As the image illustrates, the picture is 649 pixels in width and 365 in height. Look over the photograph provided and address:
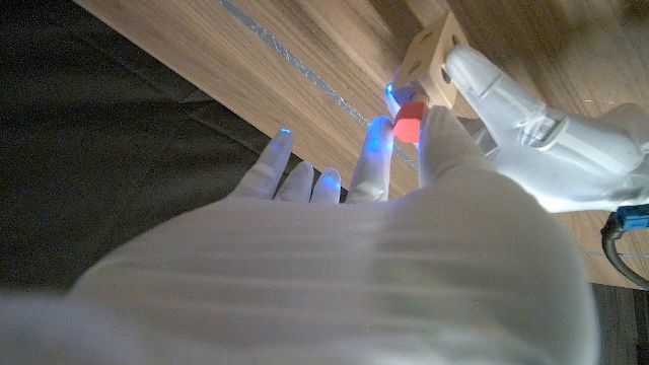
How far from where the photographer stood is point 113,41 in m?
0.430

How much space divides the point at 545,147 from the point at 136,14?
561 millimetres

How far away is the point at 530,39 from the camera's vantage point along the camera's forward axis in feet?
0.728

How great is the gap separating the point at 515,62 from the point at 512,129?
166mm

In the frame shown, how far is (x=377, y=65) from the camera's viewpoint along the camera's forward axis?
30.2cm

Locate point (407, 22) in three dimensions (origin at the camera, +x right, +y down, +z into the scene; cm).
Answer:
(8.6, -17.0, 24.7)

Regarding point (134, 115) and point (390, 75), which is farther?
point (134, 115)

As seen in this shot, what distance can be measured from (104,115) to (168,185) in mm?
154

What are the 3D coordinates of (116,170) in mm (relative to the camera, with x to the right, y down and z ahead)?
(-391, -33, 415)

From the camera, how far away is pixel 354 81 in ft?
1.109

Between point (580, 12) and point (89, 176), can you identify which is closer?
point (580, 12)

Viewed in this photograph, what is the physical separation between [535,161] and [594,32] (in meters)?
0.165

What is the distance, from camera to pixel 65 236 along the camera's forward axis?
370 millimetres

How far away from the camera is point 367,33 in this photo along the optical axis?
272 millimetres

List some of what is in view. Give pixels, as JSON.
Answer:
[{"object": "screw", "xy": [408, 120]}]

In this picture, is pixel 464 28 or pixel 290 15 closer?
pixel 464 28

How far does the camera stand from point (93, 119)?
40.7cm

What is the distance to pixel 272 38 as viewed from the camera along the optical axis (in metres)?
0.322
